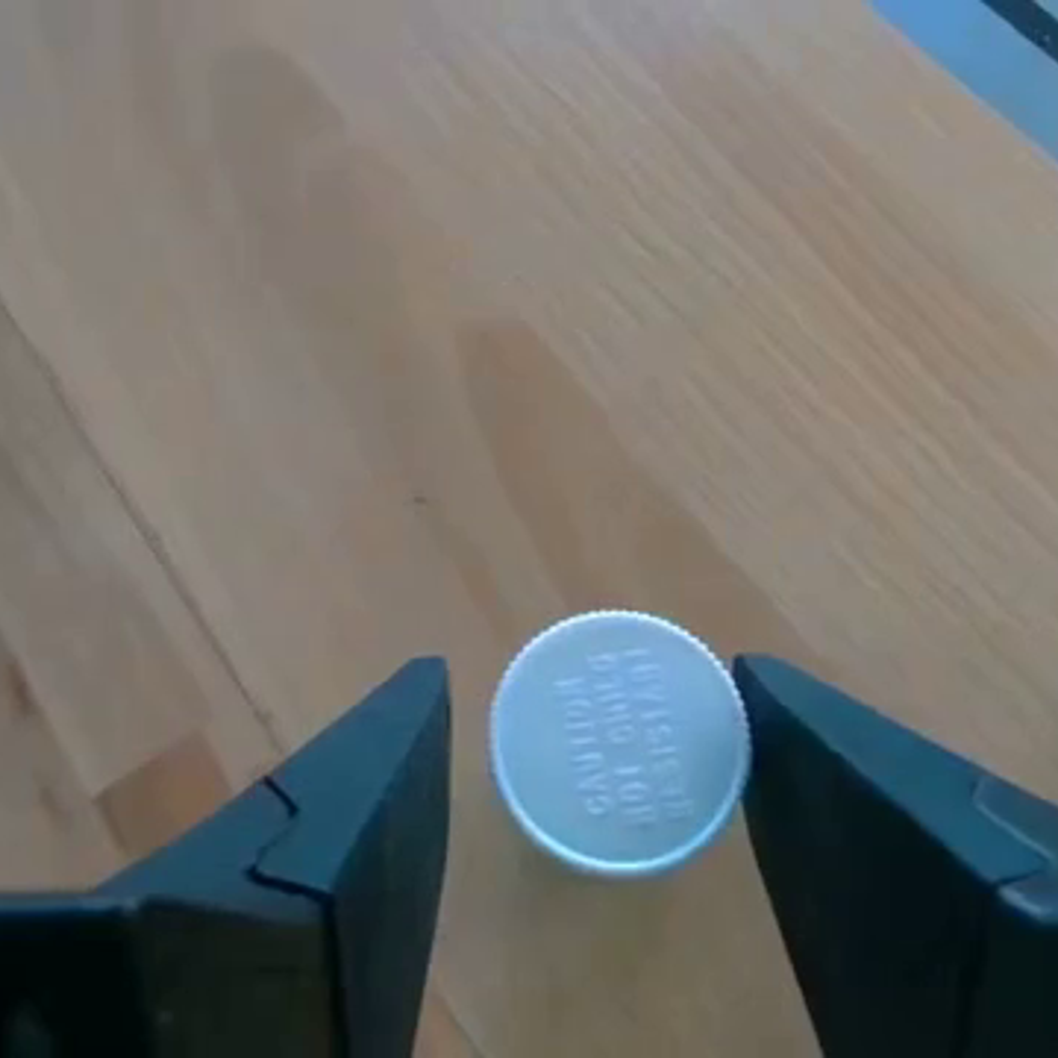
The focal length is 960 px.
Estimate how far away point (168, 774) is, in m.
0.298
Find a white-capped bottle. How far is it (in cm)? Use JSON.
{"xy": [615, 739], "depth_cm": 9.7}
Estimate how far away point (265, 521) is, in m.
0.170
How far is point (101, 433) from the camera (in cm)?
17.6
